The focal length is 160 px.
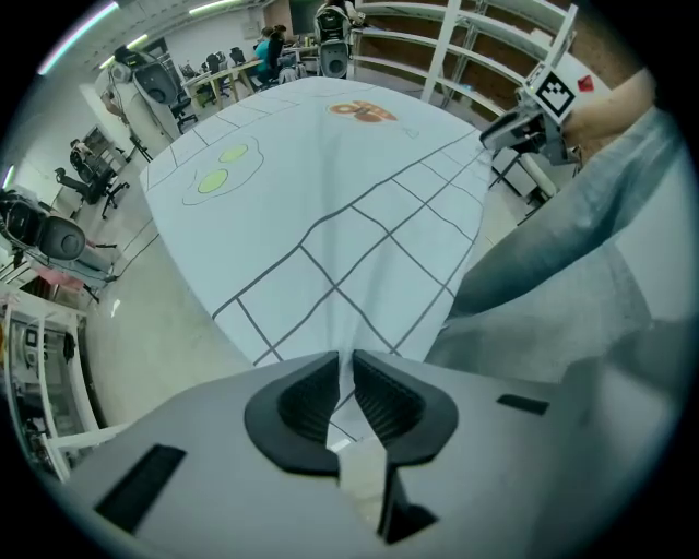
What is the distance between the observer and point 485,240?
0.97 m

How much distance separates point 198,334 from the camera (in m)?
0.69
